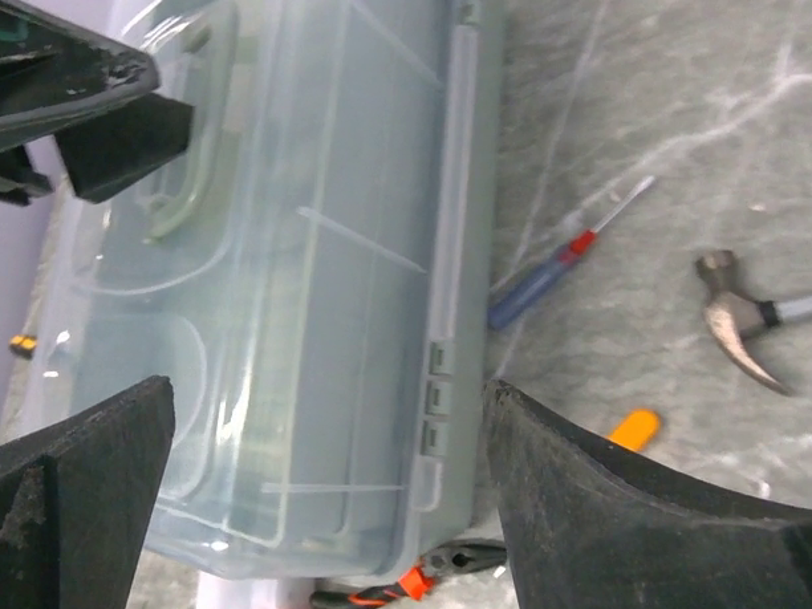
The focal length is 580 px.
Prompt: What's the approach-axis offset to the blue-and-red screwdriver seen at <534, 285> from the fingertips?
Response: About 18.0 cm

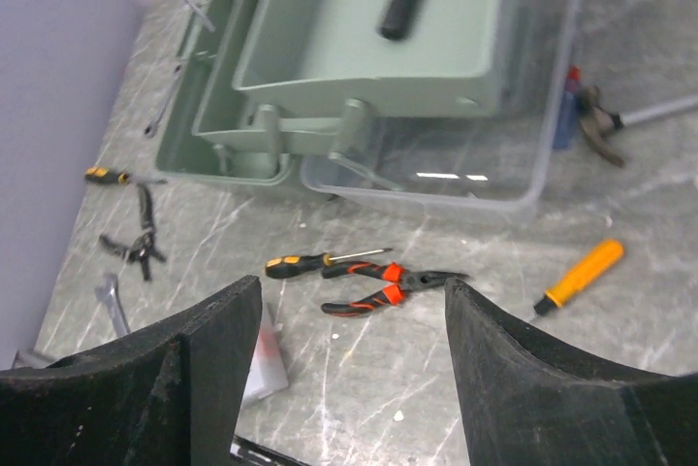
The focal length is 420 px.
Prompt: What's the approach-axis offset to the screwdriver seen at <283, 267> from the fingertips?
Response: About 20.1 cm

